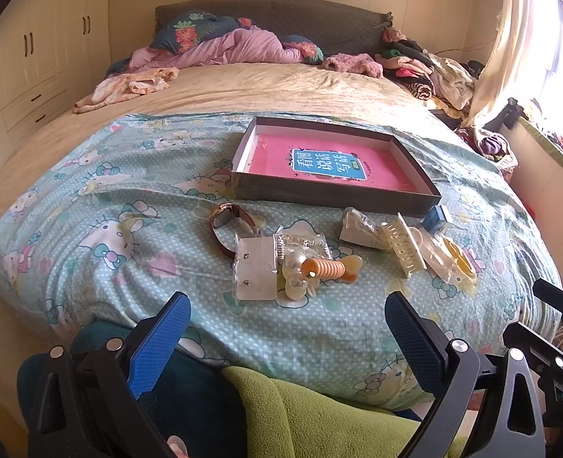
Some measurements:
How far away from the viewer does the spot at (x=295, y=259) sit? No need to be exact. 23 centimeters
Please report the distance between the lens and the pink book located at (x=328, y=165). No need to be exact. 38 centimeters
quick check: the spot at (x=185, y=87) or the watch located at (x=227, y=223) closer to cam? the watch located at (x=227, y=223)
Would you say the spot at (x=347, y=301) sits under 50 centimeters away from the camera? yep
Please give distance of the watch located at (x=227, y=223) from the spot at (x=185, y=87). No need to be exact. 80 centimeters
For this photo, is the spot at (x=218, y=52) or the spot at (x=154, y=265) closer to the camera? the spot at (x=154, y=265)
